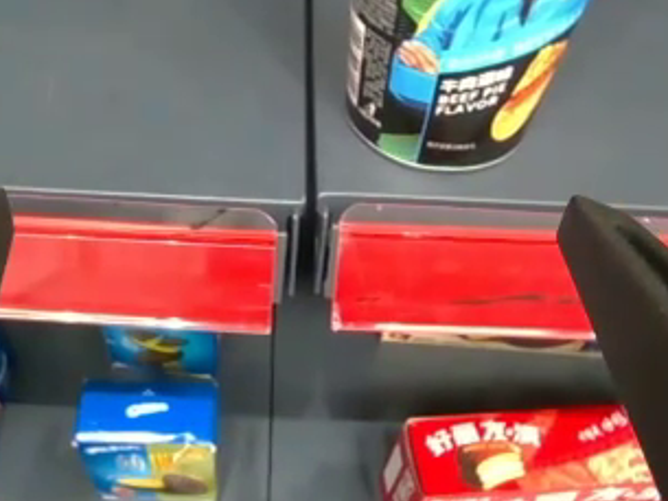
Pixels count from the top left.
Find the depth of the surface at [458, 392]. I need it in cm.
Answer:
62.6 cm
Determine whether the surface at [248, 383] is positioned farther from the camera than the surface at [42, 307].
Answer:
Yes
Next, the distance between the surface at [53, 348] and the surface at [42, 307]. I need it in cm.
Answer:
37.6 cm
The surface at [386, 7] and the surface at [53, 348]: how much farther off is the second one (cm)?
Answer:
37.5 cm
Please verify whether the lens is less than 10 cm from the surface at [86, 292].
Answer:
No
